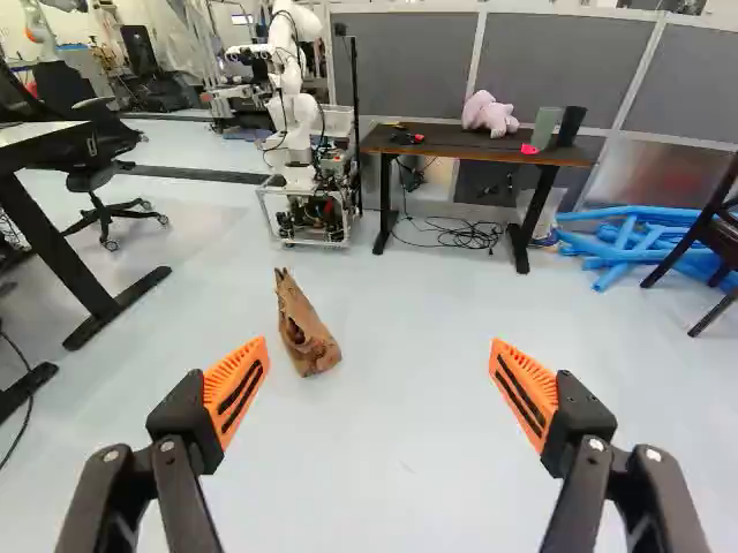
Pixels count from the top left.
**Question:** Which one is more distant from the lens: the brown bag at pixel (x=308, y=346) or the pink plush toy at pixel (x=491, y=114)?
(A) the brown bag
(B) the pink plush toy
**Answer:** (B)

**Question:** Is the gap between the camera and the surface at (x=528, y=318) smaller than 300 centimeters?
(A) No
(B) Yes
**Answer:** (B)

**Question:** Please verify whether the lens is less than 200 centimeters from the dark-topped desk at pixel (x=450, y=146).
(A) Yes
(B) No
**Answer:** (A)

